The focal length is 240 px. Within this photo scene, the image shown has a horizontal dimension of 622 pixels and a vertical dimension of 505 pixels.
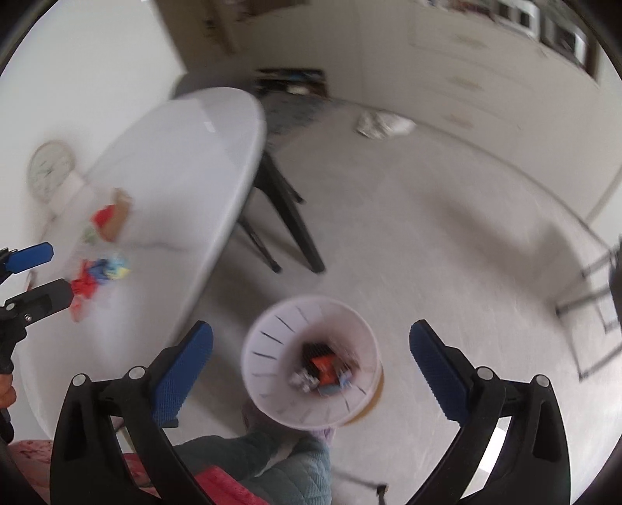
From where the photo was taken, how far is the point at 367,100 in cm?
161.7

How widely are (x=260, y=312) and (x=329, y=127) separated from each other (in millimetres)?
1405

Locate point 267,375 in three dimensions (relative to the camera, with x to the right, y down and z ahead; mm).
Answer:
(-93, 259, 474)

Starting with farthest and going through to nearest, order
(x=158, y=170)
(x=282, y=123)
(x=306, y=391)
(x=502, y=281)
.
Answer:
1. (x=282, y=123)
2. (x=502, y=281)
3. (x=306, y=391)
4. (x=158, y=170)

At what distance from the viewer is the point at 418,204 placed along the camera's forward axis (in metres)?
1.15

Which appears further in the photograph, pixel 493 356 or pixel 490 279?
pixel 490 279

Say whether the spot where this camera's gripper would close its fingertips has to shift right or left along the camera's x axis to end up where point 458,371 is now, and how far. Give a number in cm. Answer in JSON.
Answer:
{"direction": "right", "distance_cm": 5.2}

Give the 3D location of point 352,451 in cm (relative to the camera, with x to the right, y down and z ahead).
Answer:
(16.2, 74.3, 68.1)

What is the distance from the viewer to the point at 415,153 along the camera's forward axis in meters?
1.34

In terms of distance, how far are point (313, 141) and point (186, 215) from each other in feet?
4.87

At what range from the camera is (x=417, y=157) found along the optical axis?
1315 mm

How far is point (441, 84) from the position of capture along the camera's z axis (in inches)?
42.41

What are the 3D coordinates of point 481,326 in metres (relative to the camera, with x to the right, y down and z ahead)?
(0.730, 0.295, 0.802)

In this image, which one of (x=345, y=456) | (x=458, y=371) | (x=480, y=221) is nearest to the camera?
(x=458, y=371)

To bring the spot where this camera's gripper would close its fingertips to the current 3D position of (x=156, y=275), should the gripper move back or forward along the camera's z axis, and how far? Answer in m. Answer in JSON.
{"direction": "forward", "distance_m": 0.140}

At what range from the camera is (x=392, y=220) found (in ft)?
3.71

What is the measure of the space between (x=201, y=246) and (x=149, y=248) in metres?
0.11

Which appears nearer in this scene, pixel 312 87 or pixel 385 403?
pixel 385 403

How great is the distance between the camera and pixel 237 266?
1176mm

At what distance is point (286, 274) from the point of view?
110.3cm

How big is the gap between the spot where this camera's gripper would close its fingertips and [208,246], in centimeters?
19.6

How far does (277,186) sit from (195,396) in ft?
3.21

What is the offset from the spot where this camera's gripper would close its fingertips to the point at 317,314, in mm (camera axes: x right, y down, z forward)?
(16, 91, 389)

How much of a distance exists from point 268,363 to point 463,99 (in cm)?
173.5

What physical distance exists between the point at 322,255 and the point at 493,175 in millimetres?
1241

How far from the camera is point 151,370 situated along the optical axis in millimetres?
66

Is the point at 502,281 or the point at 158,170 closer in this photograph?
the point at 158,170
